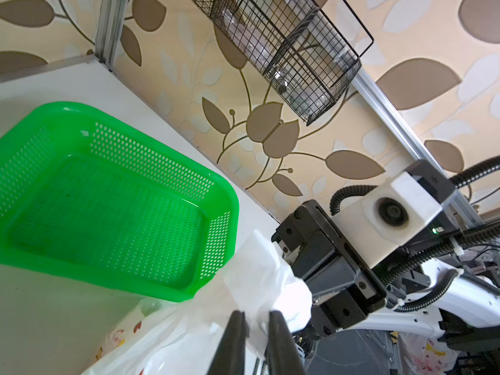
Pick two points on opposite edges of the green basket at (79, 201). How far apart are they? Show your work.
Physical size: about 26.8 cm
Edges: (75, 279), (111, 117)
Apparent size = sqrt((111 - 75)^2 + (279 - 117)^2) = 166 px
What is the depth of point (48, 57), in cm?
48.7
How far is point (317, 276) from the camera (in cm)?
17.1
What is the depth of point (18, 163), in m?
0.32
